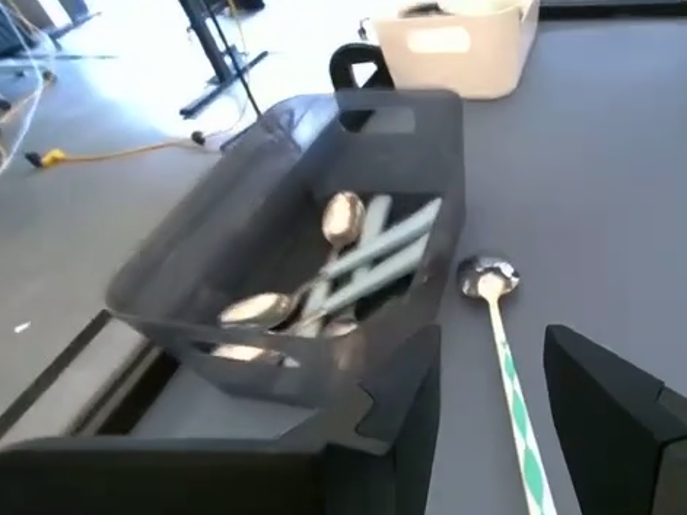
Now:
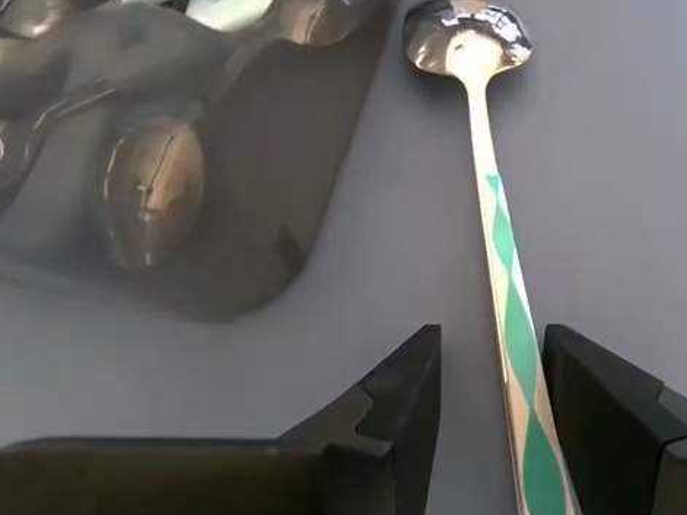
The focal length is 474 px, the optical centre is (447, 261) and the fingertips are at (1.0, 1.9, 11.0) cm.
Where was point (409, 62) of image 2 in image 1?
[459, 291]
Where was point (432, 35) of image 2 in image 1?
[470, 277]
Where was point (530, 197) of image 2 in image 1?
[522, 351]
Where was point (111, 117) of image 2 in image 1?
[321, 326]
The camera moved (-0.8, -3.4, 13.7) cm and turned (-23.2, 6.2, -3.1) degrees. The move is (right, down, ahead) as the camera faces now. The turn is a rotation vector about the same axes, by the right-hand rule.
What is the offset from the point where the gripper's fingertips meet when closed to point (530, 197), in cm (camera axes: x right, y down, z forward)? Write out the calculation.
Match in image 1: (522, 351)
Lens distortion: small
Without the rotation = (522, 351) rotated by (23.2, -6.2, 3.1) degrees = (470, 159)
Disparity in x = 470 - 530 = -60 px
Pixels from centre = 470 - 447 = 23 px
Depth = (focal length * move right - pixels from centre * move ahead) / disparity = (474 * (-0.8) - 23 * 13.7) / (-60) = (-379.2 - 315.1) / (-60) = -694.3 / (-60) = 11.6 cm
Right of the camera = (x - centre x) * depth / focal length = (530 - 447) * 11.6 / 474 = 2.0 cm
Down from the camera = (y - centre y) * depth / focal length = (197 - 261) * 11.6 / 474 = -1.6 cm
From the fingertips = (right, down, depth) - fingertips = (2.0, -1.6, 11.6) - (1.0, 1.9, 11.0) = (1.0, -3.5, 0.6) cm
Between the fingers? no
